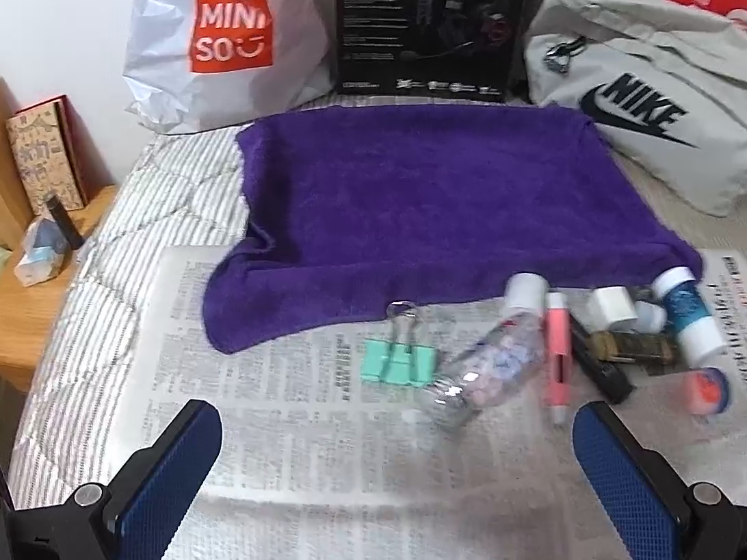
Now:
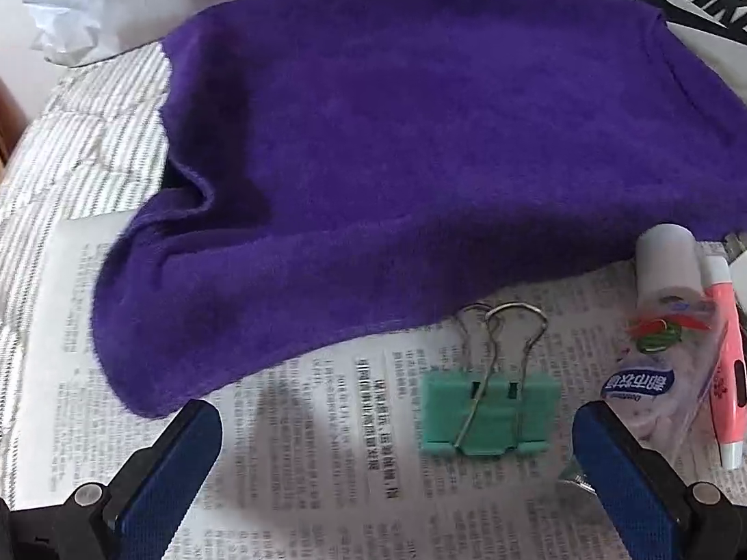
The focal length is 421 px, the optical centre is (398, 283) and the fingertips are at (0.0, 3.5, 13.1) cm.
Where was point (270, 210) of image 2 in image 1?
[301, 254]
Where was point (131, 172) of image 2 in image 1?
[215, 222]
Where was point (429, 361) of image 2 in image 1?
[373, 337]
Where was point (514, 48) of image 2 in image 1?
[468, 156]
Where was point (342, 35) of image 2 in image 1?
[352, 146]
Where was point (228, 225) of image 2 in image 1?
[279, 260]
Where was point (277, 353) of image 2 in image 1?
[296, 327]
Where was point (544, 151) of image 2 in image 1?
[467, 231]
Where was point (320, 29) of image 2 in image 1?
[338, 141]
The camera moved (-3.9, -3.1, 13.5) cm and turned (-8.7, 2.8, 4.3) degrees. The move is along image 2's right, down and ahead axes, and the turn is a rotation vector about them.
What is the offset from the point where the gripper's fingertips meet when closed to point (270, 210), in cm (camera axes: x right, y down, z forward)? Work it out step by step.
Same point in image 1: (301, 254)
Lens distortion: too large to triangulate
Depth by eye ≈ 16.5 cm
Right of the camera ≈ -5.2 cm
Down from the camera ≈ -3.0 cm
From the fingertips = (right, down, depth) − fingertips = (-5.2, -3.0, 16.5) − (0.0, 3.5, 13.1) = (-5.2, -6.5, 3.4) cm
Between the fingers? no
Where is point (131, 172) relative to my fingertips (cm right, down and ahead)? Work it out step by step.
Same point in image 1: (215, 222)
Lens distortion: too large to triangulate
Depth by eye ≈ 18.4 cm
Right of the camera ≈ -14.1 cm
Down from the camera ≈ -5.9 cm
From the fingertips = (right, down, depth) − fingertips = (-14.1, -5.9, 18.4) − (0.0, 3.5, 13.1) = (-14.1, -9.4, 5.3) cm
Between the fingers? no
